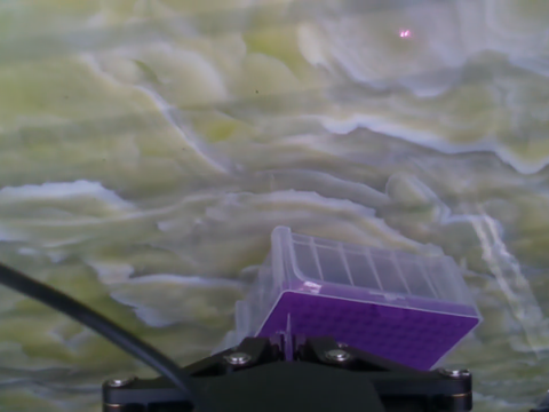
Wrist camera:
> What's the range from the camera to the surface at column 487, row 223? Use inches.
About 11.8 inches.
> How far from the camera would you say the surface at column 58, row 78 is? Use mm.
Roughly 210 millimetres.
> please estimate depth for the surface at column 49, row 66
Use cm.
The depth is 20.7 centimetres.
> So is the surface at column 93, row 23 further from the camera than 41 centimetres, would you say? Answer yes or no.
No.
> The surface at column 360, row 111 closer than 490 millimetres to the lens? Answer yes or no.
Yes.
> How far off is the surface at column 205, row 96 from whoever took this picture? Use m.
Somewhere near 0.222 metres.
